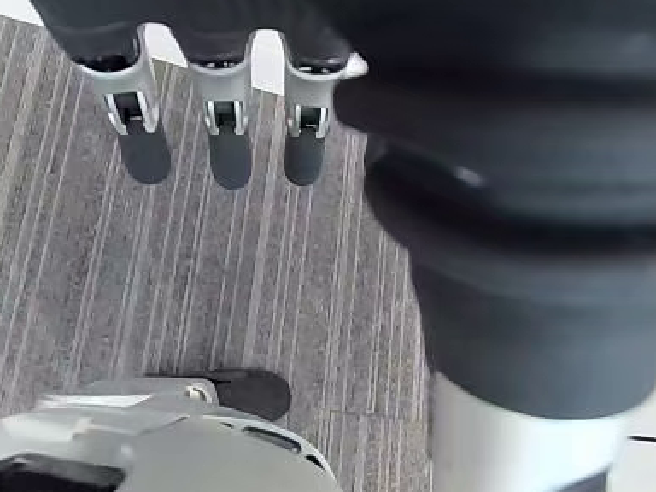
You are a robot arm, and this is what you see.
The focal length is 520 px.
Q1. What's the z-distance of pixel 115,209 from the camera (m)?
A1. ~0.604 m.

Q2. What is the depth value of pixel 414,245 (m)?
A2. ~0.067 m.

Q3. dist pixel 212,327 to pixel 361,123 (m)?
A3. ~0.577 m.

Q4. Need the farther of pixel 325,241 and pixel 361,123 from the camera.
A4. Pixel 325,241.

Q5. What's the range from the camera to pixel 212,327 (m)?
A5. ~0.619 m.

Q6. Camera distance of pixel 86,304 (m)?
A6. ~0.575 m.

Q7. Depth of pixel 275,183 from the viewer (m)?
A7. ~0.681 m.

